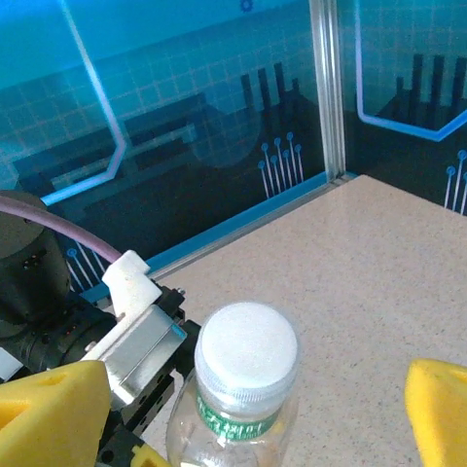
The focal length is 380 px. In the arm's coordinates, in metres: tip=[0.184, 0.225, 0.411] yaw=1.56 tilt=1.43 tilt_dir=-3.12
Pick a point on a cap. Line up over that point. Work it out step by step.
Cap: pixel (234, 355)
Where the gripper would land: below the picture
Offset right in the picture ≈ -0.013 m
Offset up in the picture ≈ 0.033 m
Picture right, in the arm's axes = (cos(yaw), sin(yaw)) = (cos(1.56), sin(1.56)) = (0.011, 1.000)
Picture up, in the arm's axes = (-sin(yaw), cos(yaw)) = (-1.000, 0.011)
Move = offset right × picture right + offset up × picture up = -0.013 × (0.011, 1.000) + 0.033 × (-1.000, 0.011) = (-0.033, -0.013) m
Goal = tip + move = (0.184, 0.225) + (-0.033, -0.013) = (0.151, 0.212) m
Distance to move = √((-0.033)² + (-0.013)²) = 0.035 m
Lined up before moving (within 0.02 m)? 0.035 ≥ 0.02, so no
